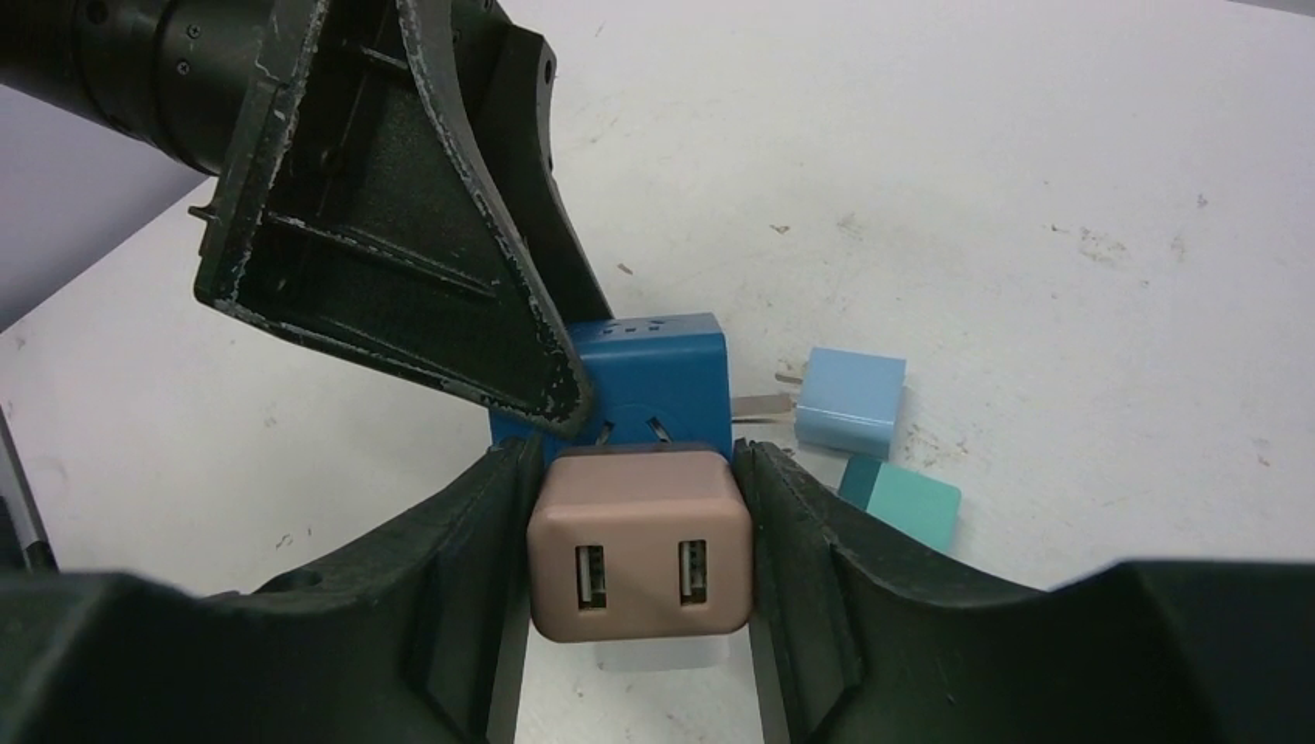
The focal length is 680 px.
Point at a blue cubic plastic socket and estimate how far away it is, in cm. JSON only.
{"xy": [852, 394], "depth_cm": 29.2}
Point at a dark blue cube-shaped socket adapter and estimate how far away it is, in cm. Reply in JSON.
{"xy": [655, 357], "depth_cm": 15.9}
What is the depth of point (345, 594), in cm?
6.3
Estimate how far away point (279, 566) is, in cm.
34.8
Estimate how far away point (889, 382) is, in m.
0.291
